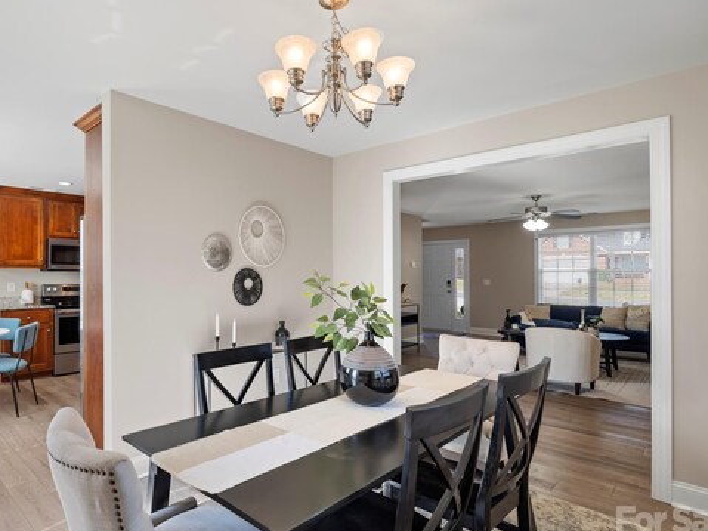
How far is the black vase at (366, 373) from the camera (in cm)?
193.0
